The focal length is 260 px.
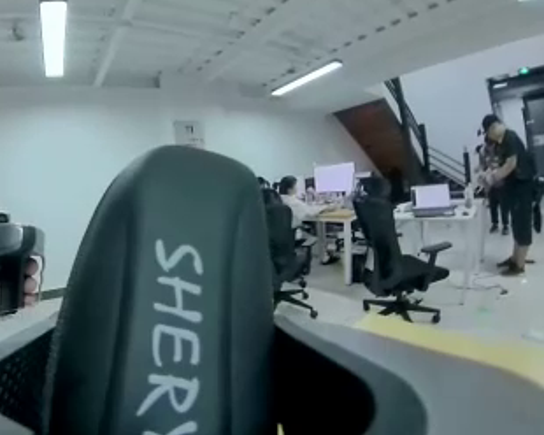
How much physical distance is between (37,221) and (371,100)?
6.253 m

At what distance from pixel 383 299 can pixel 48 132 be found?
12.842ft

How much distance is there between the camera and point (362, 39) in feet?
10.961

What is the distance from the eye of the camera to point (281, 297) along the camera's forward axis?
2.455m

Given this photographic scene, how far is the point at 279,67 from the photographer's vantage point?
3.899 m

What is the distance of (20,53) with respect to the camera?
5.152ft

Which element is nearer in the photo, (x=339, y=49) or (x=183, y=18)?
(x=183, y=18)

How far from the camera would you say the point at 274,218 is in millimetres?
2062

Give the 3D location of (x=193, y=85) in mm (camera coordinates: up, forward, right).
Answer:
(1943, 3500, -1026)

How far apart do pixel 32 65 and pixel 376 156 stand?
6.977 metres

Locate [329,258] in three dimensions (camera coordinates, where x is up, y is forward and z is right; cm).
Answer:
(-54.9, 378.9, 77.4)

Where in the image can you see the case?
[158,400]

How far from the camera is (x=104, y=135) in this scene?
104.99 inches

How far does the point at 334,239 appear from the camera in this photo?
4.335 metres

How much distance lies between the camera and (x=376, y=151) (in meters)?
6.581

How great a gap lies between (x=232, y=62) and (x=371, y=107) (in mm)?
3733

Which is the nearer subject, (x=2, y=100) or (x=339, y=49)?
(x=2, y=100)

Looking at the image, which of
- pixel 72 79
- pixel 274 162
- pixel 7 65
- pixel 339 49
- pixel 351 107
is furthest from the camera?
pixel 351 107
